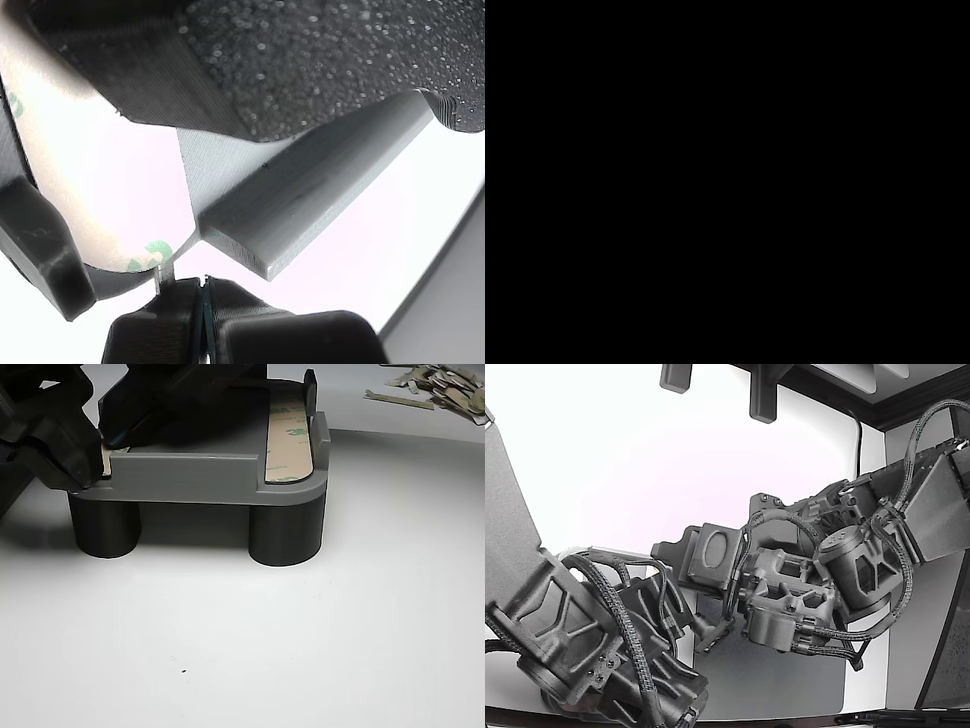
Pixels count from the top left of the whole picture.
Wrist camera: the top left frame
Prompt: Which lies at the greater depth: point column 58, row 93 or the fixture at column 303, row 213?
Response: The fixture at column 303, row 213.

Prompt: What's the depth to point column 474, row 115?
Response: Roughly 8.3cm.

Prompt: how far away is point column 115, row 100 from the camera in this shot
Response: Roughly 6.8cm.

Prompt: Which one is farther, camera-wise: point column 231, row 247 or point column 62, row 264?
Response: Point column 231, row 247.

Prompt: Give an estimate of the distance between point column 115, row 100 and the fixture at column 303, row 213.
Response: Roughly 6.5cm.

